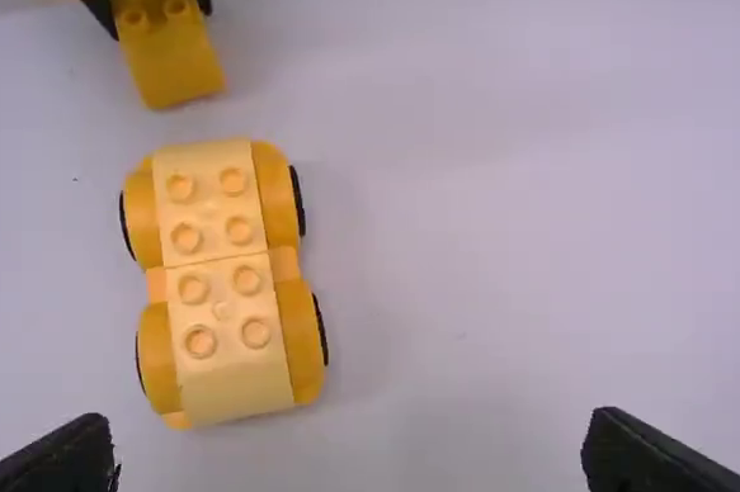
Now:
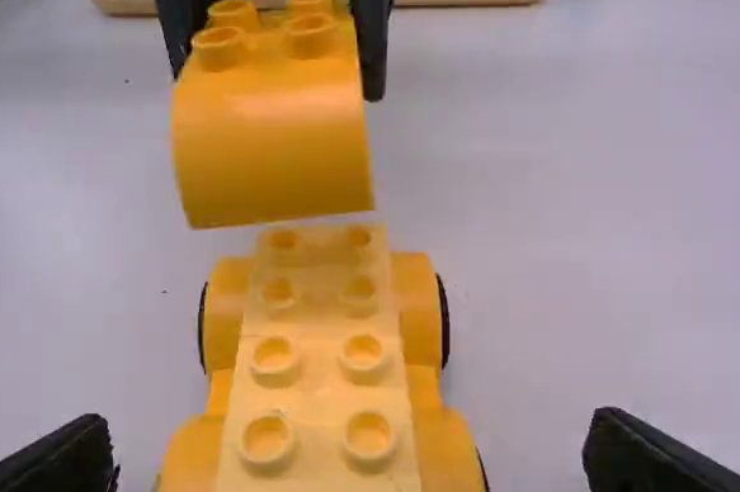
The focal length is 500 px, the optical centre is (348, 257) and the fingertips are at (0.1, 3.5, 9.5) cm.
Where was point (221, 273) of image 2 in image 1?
[131, 187]
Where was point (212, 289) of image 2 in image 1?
[128, 199]
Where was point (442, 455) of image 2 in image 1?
[295, 308]
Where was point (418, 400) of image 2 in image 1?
[283, 279]
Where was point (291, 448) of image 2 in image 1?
[212, 345]
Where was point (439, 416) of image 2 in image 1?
[295, 283]
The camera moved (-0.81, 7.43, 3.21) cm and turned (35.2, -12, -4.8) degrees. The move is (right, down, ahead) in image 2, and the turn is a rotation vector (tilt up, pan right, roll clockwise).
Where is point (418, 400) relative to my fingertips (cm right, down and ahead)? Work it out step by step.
Same point in image 1: (283, 279)
Lens distortion: small
With the camera's turn undone = (283, 279) rotated by (-35.2, 12, 4.8) degrees = (371, 640)
Shift in y = 640 - 400 = 240 px
Pixels from centre = 640 - 257 = 383 px
Depth = (focal length × move down - pixels from centre × move ahead) / shift = (500 × 7.43 - 383 × 3.21) / 240 = (3715 - 1229.43) / 240 = 2485.57 / 240 = 10.4 cm
Right of the camera = (x - centre x) × depth / focal length = (418 - 348) × 10.4 / 500 = 1.5 cm
Down from the camera = (y - centre y) × depth / focal length = (400 - 257) × 10.4 / 500 = 3.0 cm
From the fingertips = (right, down, depth) - fingertips = (1.5, 3.0, 10.4) - (0.1, 3.5, 9.5) = (1.4, -0.5, 0.9) cm
Between the fingers? maybe
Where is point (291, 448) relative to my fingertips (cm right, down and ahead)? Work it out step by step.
Same point in image 1: (212, 345)
Lens distortion: small
With the camera's turn undone = (212, 345) rotated by (-35.2, 12, 4.8) degrees = (269, 732)
Shift in y = 732 - 448 = 284 px
Pixels from centre = 732 - 257 = 475 px
Depth = (focal length × move down - pixels from centre × move ahead) / shift = (500 × 7.43 - 475 × 3.21) / 284 = (3715 - 1524.75) / 284 = 2190.25 / 284 = 7.7 cm
Right of the camera = (x - centre x) × depth / focal length = (291 - 348) × 7.7 / 500 = -0.9 cm
Down from the camera = (y - centre y) × depth / focal length = (448 - 257) × 7.7 / 500 = 2.9 cm
From the fingertips = (right, down, depth) - fingertips = (-0.9, 2.9, 7.7) - (0.1, 3.5, 9.5) = (-1.0, -0.6, -1.8) cm
Between the fingers? maybe
